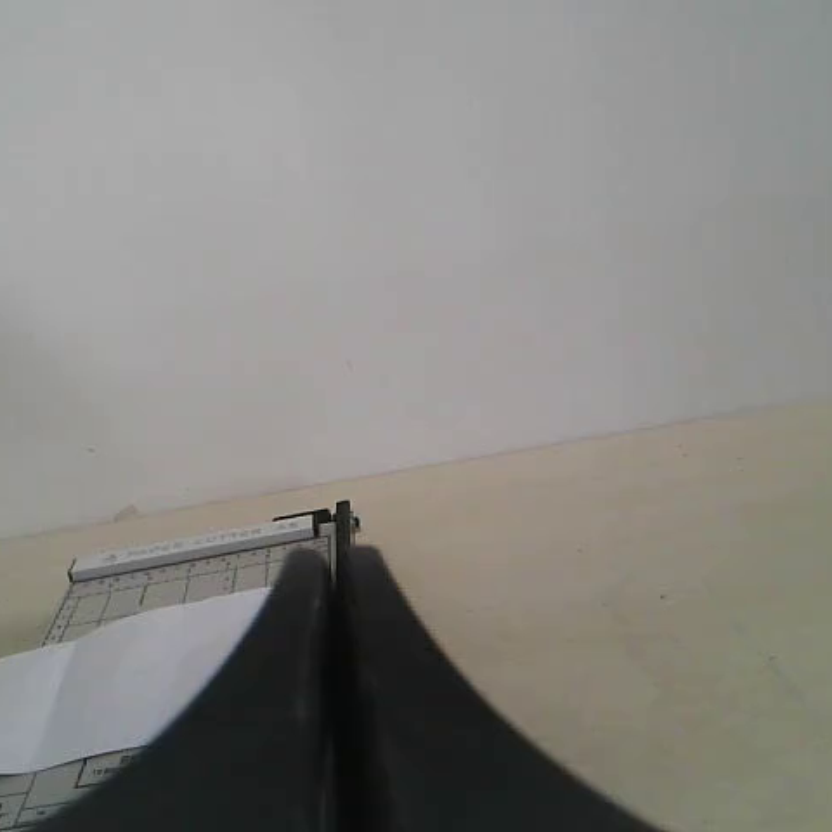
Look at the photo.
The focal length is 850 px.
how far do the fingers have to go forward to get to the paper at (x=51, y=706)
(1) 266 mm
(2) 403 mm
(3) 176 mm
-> (1) 266 mm
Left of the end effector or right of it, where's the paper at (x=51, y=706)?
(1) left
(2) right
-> (1) left
